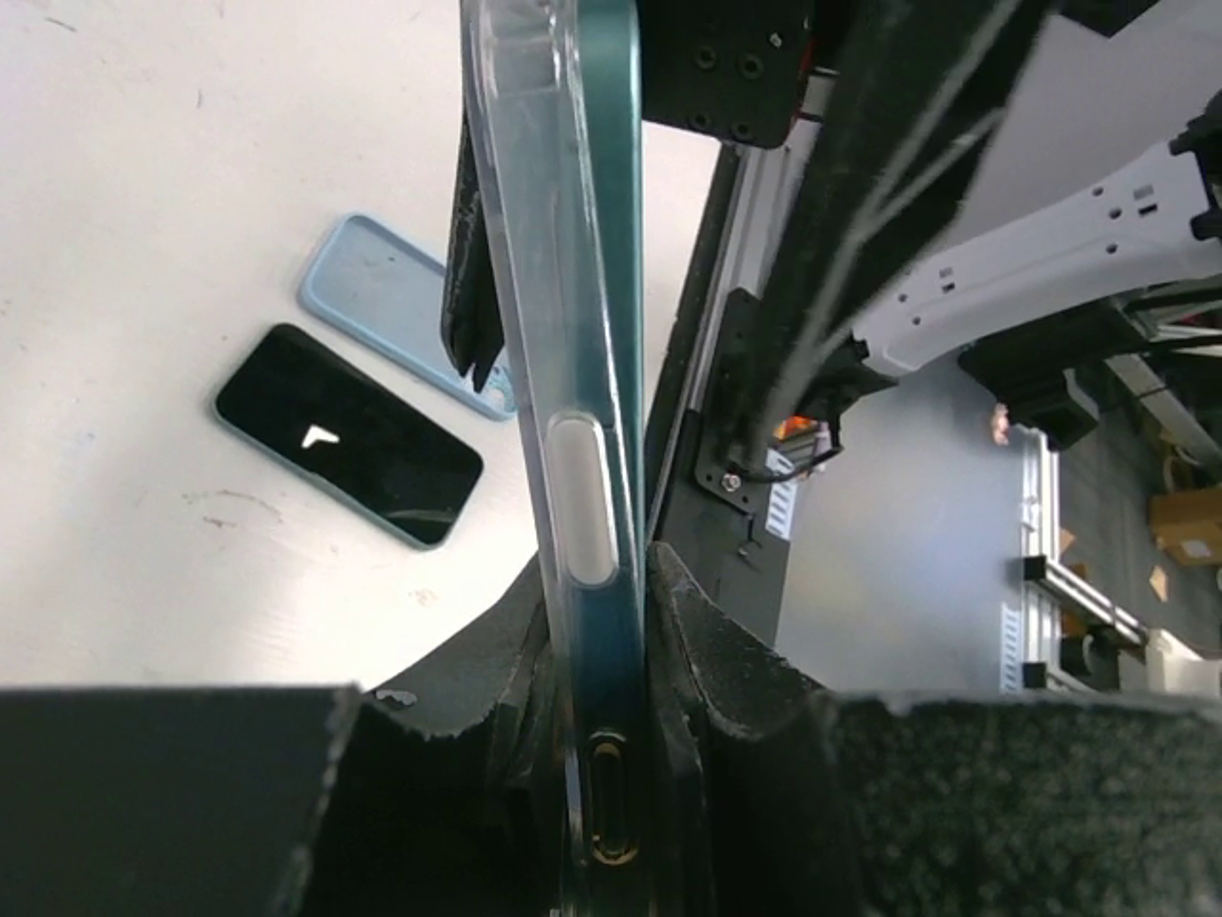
Does the phone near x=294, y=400 span less than 6.6in in width? Yes
Which lateral direction should the blue case near x=371, y=285 be displaced in so that it is horizontally centred in the frame, the camera remaining stationary? right
